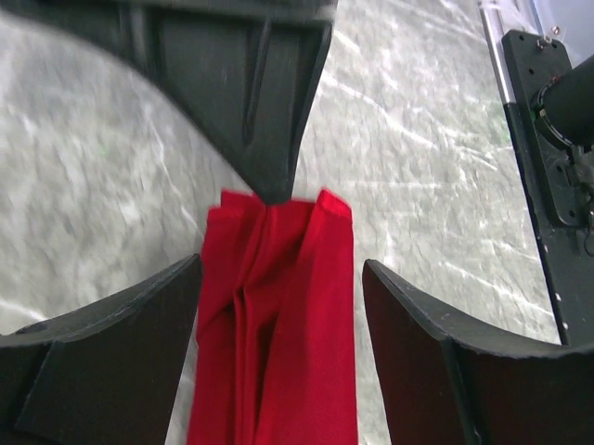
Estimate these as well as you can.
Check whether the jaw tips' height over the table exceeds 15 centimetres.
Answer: no
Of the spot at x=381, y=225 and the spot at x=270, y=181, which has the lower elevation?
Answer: the spot at x=381, y=225
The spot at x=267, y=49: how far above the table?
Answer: approx. 11 centimetres
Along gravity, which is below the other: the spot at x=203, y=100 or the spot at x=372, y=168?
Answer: the spot at x=372, y=168
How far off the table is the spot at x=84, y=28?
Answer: approx. 13 centimetres
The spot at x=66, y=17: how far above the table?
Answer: approx. 13 centimetres
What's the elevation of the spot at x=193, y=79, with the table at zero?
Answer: approx. 11 centimetres
